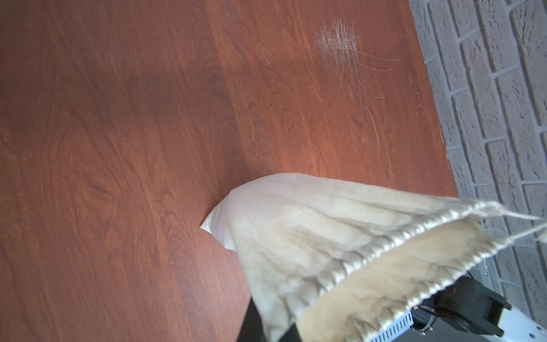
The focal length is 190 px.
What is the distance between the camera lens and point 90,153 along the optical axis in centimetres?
30.6

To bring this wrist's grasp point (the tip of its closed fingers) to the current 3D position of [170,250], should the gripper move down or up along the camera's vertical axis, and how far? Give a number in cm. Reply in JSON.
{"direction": "down", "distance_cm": 6.7}

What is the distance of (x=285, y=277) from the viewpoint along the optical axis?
0.263 ft

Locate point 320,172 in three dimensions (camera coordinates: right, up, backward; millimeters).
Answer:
(114, 7, -427)

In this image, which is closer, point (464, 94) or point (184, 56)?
point (184, 56)

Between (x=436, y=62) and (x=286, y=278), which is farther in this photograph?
(x=436, y=62)

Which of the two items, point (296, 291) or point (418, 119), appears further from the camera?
point (418, 119)

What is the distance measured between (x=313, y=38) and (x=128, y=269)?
57.4 cm

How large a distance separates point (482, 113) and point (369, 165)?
35.5cm

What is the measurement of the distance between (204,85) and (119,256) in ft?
1.024

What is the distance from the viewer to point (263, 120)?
1.308 ft

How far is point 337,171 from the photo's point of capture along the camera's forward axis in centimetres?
44.2

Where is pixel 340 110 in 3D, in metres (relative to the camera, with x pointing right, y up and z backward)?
(0.170, 0.147, -0.459)

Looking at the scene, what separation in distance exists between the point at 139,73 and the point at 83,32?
0.098 metres

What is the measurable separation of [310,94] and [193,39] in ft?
0.853

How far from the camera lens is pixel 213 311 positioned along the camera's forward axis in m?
0.339

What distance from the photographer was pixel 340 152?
44.9cm

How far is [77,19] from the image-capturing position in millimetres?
316

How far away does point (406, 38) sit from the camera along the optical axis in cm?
54.6

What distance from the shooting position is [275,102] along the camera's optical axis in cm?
41.1

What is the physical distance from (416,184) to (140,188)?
63.9 centimetres

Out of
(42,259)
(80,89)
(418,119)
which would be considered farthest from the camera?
(418,119)

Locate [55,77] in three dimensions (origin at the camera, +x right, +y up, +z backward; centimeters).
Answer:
(-33.5, 14.6, -30.1)

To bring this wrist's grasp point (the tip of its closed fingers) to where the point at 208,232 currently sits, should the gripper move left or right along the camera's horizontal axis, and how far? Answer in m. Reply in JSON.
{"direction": "left", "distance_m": 0.110}

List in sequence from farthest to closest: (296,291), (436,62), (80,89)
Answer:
(436,62), (80,89), (296,291)

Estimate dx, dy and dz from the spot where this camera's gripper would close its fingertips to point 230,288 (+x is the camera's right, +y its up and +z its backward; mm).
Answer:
(-72, -141, -256)

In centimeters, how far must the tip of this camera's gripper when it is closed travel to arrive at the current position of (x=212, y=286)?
29.9
